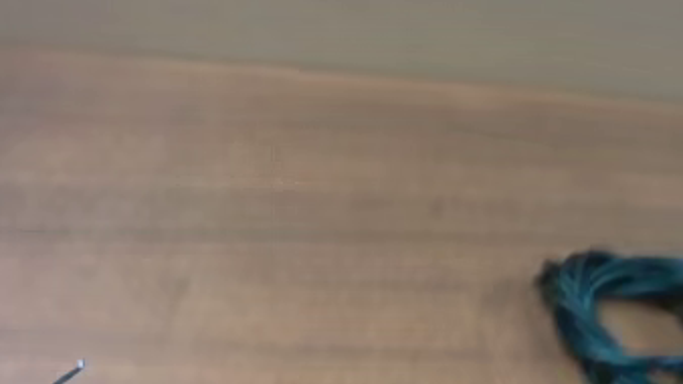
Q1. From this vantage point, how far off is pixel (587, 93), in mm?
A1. 596 mm

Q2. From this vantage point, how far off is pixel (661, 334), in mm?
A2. 348 mm

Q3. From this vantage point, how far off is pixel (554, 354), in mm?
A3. 335 mm

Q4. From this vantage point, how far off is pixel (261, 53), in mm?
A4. 606 mm

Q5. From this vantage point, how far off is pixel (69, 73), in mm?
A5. 569 mm

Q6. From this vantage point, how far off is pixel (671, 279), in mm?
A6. 348 mm

